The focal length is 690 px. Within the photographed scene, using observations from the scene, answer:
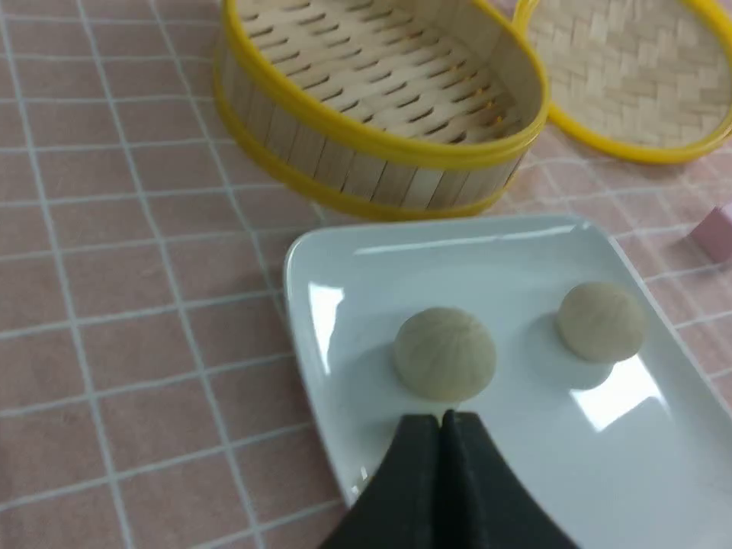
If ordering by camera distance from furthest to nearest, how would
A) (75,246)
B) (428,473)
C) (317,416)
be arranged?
(75,246) → (317,416) → (428,473)

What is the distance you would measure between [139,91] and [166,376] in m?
0.202

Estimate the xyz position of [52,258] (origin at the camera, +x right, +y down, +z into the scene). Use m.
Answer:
(-0.152, -0.007, 0.346)

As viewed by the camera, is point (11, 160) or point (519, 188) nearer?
point (11, 160)

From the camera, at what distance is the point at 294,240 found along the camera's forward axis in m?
0.401

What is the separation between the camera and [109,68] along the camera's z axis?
44.4 cm

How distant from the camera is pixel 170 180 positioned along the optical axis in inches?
15.79

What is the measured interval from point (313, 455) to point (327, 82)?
25.2cm

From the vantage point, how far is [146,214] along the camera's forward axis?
1.249 ft

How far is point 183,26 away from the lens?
493 mm

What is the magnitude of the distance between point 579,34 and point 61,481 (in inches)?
21.77

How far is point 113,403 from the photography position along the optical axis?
31.0 centimetres

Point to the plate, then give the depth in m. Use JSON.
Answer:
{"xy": [679, 457], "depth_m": 0.377}

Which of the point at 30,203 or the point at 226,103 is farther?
the point at 226,103

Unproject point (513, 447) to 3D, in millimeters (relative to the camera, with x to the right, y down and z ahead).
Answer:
(76, 90, 351)

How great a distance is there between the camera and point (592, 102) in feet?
1.946

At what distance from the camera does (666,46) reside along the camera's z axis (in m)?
0.613

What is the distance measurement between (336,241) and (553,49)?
350 mm
